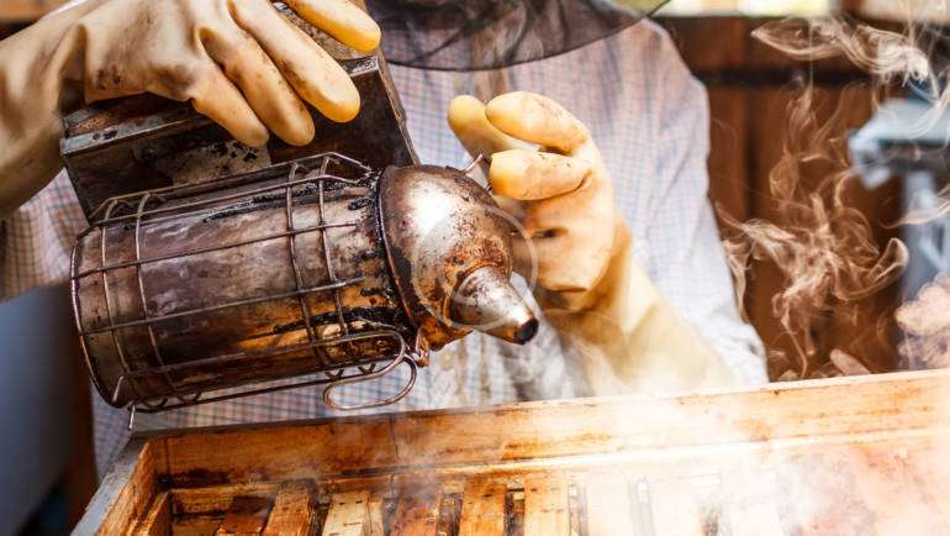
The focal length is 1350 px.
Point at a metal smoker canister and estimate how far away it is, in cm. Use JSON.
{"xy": [290, 279], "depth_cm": 63.0}
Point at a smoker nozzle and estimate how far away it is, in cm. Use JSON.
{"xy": [492, 306], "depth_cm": 63.5}
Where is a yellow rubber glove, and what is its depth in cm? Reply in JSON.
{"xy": [582, 250], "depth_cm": 78.9}
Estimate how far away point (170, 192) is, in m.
0.688
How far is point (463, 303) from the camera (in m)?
0.639
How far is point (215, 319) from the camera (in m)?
0.634
